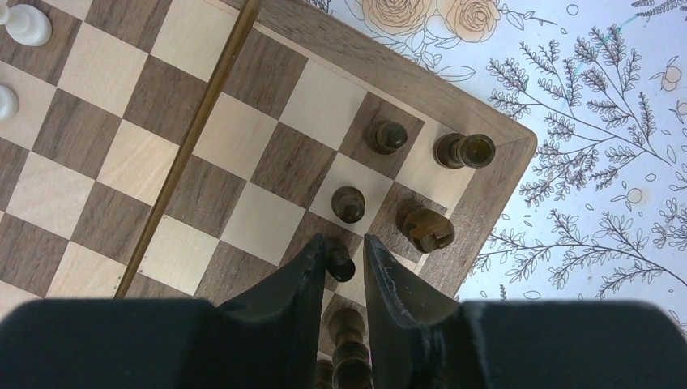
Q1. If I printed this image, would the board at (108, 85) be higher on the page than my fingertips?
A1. Yes

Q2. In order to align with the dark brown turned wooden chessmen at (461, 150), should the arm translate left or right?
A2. Right

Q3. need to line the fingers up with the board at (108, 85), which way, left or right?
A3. Left

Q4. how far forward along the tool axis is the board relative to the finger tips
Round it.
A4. 0.05 m

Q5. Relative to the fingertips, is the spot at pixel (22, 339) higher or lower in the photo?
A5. Lower

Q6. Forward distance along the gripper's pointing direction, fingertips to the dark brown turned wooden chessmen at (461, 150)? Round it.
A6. 0.02 m

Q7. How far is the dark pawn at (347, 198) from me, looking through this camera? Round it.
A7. 0.15 m

